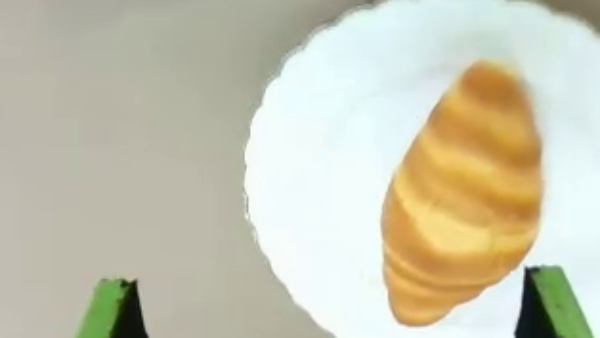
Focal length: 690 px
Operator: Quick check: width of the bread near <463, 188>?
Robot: roughly 67 millimetres
